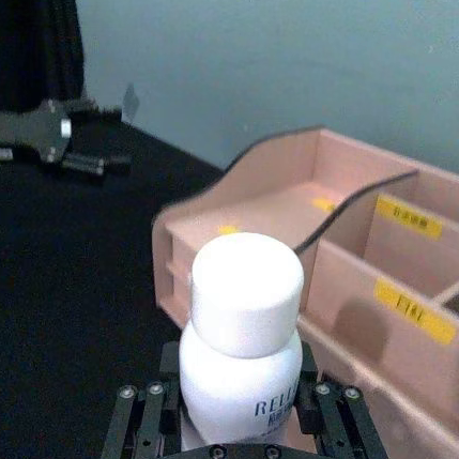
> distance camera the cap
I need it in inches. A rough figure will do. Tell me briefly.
It's about 5 inches away.
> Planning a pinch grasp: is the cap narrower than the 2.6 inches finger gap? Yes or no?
yes
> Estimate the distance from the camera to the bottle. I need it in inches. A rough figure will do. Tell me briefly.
5 inches, roughly.
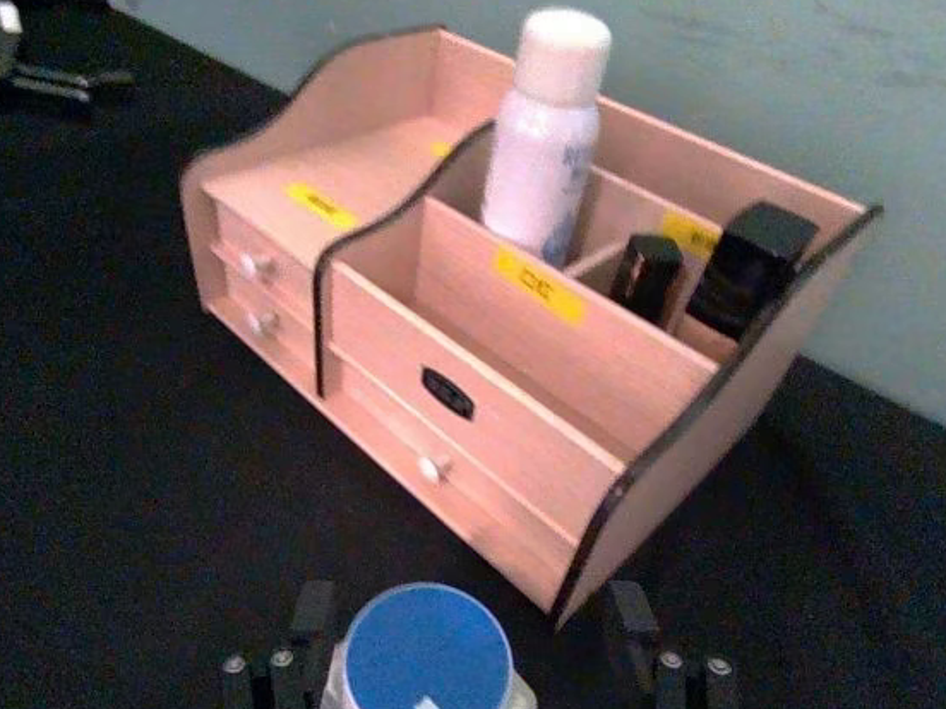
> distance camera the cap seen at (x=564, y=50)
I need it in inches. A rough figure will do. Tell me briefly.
It's about 10 inches away.
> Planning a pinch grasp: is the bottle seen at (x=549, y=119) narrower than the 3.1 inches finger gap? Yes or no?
yes
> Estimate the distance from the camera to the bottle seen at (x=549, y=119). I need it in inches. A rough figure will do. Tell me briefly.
11 inches, roughly.
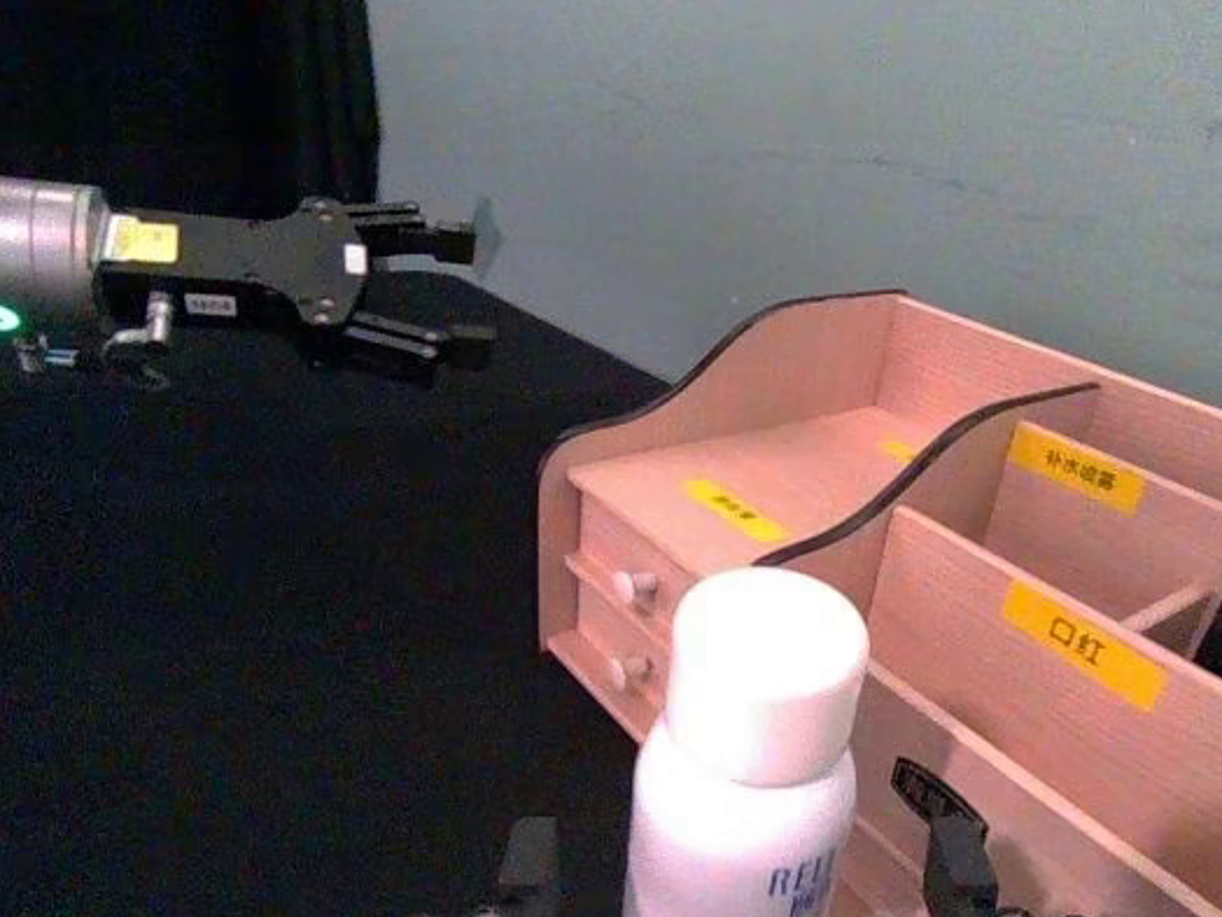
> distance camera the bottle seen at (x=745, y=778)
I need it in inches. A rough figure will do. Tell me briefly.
It's about 6 inches away.
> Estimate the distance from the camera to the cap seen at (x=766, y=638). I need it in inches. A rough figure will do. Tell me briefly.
6 inches, roughly.
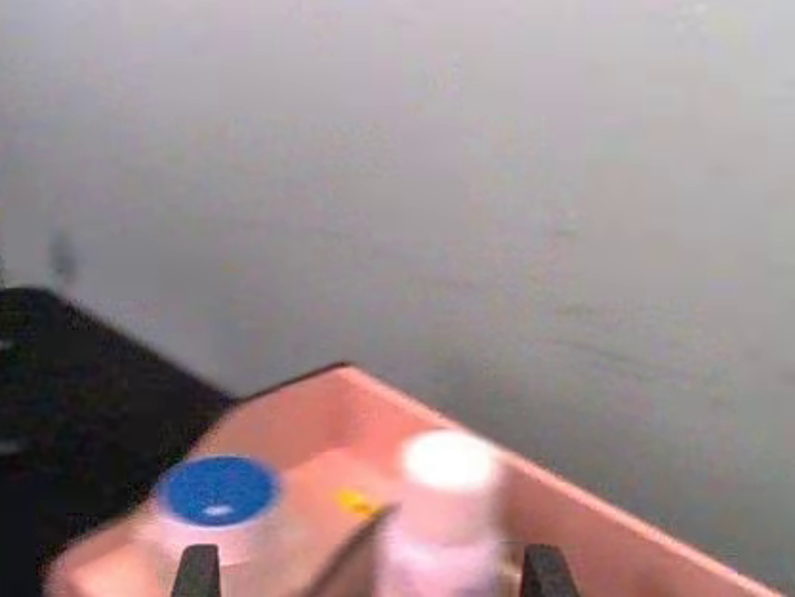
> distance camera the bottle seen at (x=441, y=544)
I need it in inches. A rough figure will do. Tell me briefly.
It's about 10 inches away.
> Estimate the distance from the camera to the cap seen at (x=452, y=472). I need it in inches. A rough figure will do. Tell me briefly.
10 inches, roughly.
